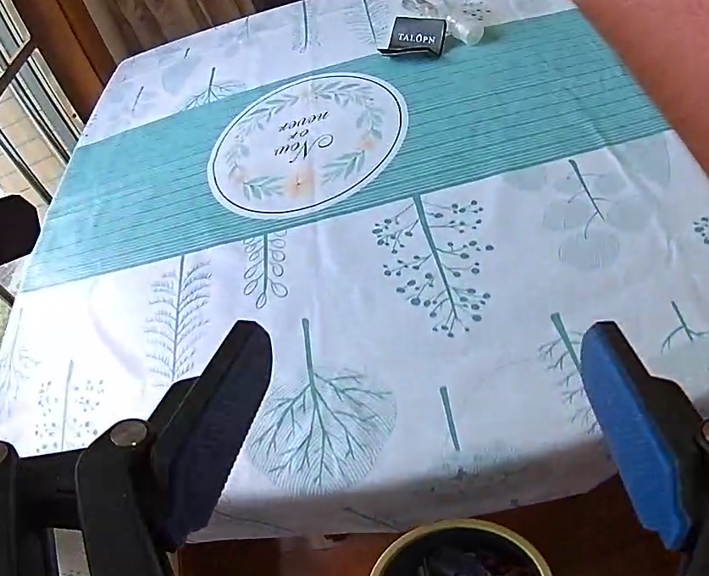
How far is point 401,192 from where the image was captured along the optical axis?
1.346ft

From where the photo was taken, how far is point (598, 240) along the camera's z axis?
334 mm

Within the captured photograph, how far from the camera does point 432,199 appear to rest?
39.7 cm

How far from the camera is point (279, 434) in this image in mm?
328

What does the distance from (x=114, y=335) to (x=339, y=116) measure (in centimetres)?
29.4

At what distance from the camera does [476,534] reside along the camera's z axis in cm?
65.0

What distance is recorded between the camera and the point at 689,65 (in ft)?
1.89

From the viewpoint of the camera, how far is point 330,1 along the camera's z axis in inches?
25.49

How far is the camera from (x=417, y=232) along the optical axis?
1.260 ft

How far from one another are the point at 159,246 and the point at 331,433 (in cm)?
24.6

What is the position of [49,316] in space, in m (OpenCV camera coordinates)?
(-0.298, 0.042, 0.448)

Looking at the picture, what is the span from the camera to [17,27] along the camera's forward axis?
0.78 m

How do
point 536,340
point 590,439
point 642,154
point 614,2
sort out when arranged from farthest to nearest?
point 614,2, point 642,154, point 536,340, point 590,439

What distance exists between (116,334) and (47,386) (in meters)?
0.09

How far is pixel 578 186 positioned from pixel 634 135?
7.8 cm

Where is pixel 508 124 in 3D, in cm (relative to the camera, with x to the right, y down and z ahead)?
(13.3, -13.9, 42.0)

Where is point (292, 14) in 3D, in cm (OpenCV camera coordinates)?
(-9.6, -37.4, 65.2)

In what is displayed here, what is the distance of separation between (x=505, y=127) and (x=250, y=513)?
365 mm

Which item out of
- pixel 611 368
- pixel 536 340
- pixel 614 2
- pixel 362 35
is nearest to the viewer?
pixel 611 368

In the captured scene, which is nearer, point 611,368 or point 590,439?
point 611,368

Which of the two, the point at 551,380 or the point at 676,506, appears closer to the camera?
the point at 676,506

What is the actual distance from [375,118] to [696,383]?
35.8 centimetres

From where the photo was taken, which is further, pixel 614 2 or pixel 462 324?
pixel 614 2
